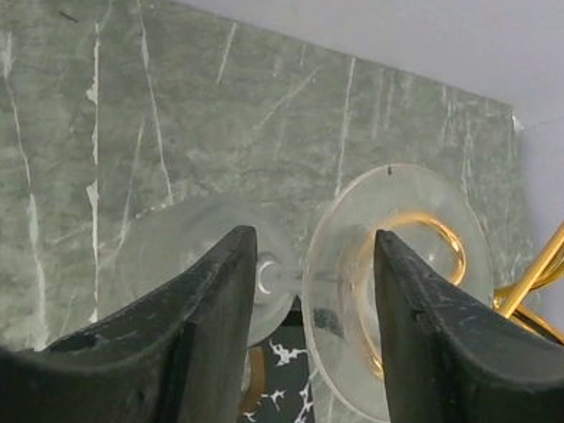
Q: Is it the spot at pixel (474, 171) or the spot at pixel (303, 390) that's closer to the camera?
A: The spot at pixel (303, 390).
Q: Tell me the distance between the spot at pixel (554, 177) and the spot at pixel (313, 197). (in inches)
A: 17.5 in.
Q: How do the spot at pixel (313, 197) and the spot at pixel (554, 177) compare, which is closer to the camera?
A: The spot at pixel (313, 197).
